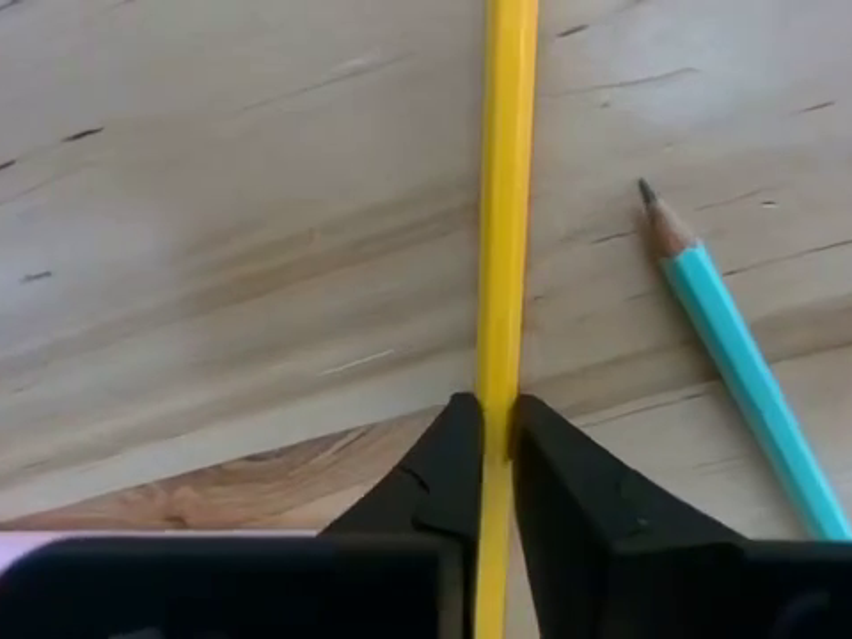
Which way would a fan aimed from the yellow pencil at pixel (503,197) at the teal pencil at pixel (749,380) push the air, left or right as seen by the camera?
Options: right | left
right
Would you be wrong to say the teal pencil at pixel (749,380) is in neither the centre nor the left of the picture?
Options: no | yes
no
